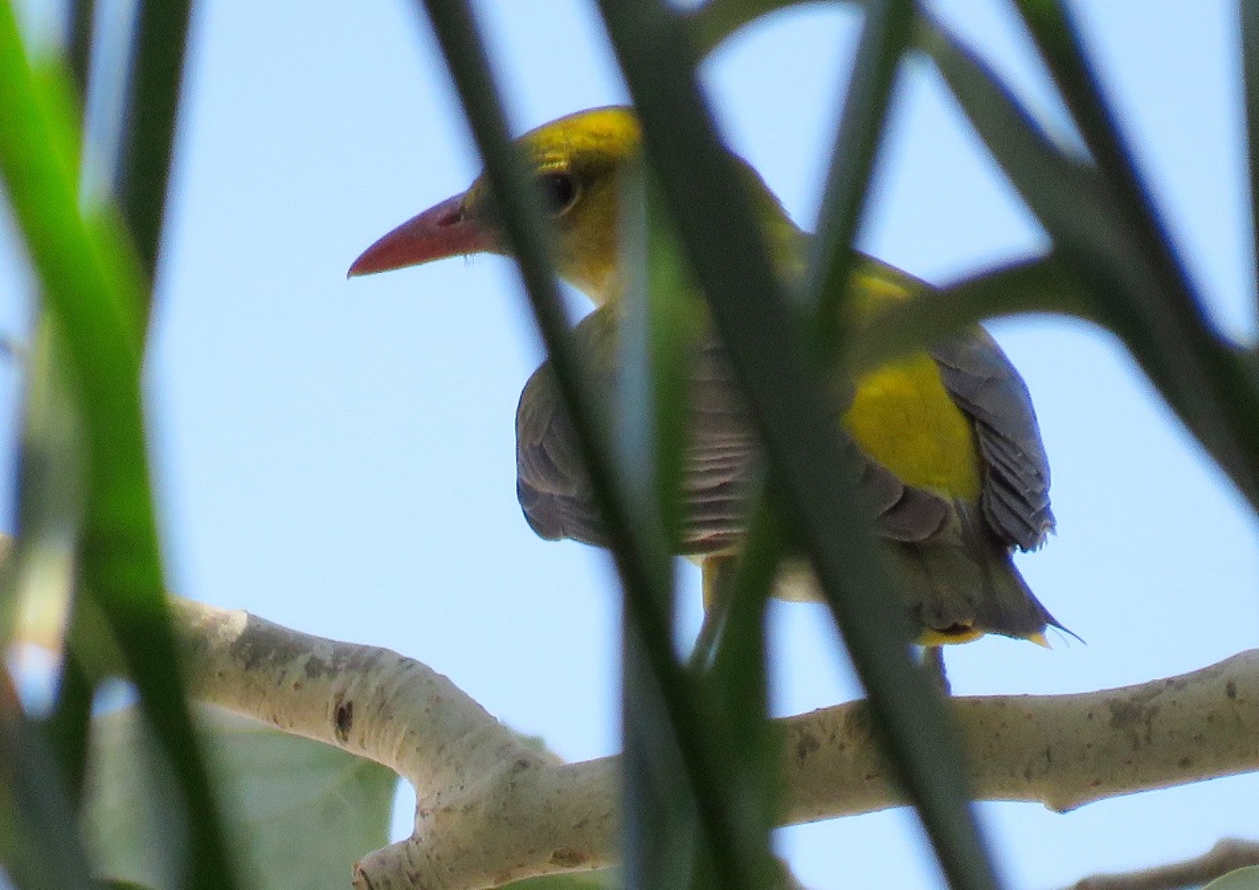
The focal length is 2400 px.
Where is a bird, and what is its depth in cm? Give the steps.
Position in the image: (890, 413)
Edges: (434, 207), (1065, 631)
Apparent span = sqrt((1065 - 434)^2 + (631 - 207)^2) = 760 px
Physical span ≈ 15.5 cm
Depth = focal length * physical span / apparent span = 2400 * 15.5 / 760 = 48.9 cm
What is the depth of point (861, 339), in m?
0.244
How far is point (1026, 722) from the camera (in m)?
0.389
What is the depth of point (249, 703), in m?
0.444
